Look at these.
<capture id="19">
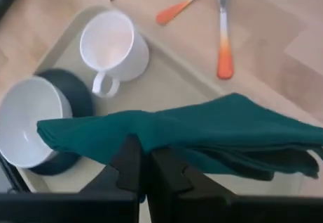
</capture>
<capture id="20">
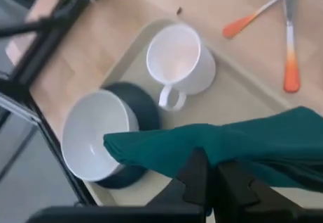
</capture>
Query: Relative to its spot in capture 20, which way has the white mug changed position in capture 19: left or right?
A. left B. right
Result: A
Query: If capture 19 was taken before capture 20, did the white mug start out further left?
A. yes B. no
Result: A
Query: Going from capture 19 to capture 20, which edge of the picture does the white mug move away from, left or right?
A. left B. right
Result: A
